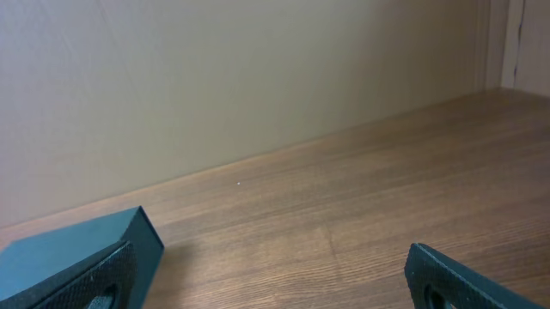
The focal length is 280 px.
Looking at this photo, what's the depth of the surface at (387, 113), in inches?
It's roughly 24.9 in from the lens.
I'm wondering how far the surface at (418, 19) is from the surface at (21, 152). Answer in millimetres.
roughly 884 mm
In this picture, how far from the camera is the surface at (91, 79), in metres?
Estimated at 0.554 m.
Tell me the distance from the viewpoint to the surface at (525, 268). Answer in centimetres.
Its depth is about 25.6 cm.
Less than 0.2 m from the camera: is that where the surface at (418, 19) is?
No.
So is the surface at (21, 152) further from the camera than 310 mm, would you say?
Yes.
